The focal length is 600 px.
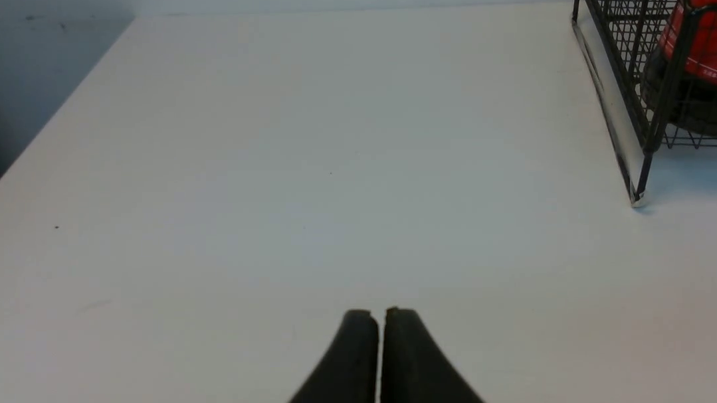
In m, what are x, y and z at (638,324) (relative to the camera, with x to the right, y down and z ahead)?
(0.128, 0.056, 0.272)

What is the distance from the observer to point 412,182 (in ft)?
1.166

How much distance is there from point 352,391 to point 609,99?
38.5cm

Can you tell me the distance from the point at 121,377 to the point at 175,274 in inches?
2.39

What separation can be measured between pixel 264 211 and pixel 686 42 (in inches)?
8.94

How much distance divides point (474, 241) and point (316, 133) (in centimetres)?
14.0

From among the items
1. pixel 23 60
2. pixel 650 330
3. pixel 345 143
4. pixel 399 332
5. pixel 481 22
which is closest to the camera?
pixel 399 332

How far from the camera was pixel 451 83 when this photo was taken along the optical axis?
439 mm

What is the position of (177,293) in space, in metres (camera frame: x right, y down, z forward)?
(-0.089, 0.045, 0.299)

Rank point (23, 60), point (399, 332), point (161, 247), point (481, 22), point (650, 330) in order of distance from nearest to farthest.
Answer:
1. point (399, 332)
2. point (650, 330)
3. point (161, 247)
4. point (481, 22)
5. point (23, 60)

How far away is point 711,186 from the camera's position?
34.2 centimetres

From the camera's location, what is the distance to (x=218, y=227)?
1.099ft

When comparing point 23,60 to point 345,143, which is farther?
point 23,60

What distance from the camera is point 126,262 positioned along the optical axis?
0.318 meters

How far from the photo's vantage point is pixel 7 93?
664 millimetres

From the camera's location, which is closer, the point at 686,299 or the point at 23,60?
the point at 686,299

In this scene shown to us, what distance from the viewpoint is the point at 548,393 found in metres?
0.248

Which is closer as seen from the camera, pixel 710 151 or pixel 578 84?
pixel 710 151

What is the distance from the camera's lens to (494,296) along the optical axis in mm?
288

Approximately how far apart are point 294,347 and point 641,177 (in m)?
0.199

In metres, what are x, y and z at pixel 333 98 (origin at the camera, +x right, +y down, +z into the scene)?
(-0.018, -0.074, 0.432)

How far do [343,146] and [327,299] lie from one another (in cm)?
12.8

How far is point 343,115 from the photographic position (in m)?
0.415
